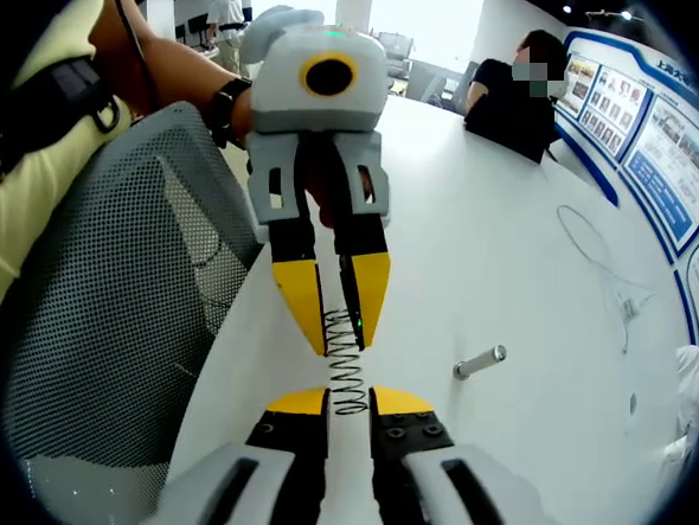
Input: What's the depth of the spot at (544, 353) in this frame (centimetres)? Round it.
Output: 20
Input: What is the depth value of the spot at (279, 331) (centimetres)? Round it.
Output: 19
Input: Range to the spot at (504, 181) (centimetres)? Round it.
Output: 37
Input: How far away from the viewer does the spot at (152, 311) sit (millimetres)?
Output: 154
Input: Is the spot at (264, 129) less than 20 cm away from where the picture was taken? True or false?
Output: true
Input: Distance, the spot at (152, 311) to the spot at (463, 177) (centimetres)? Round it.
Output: 44
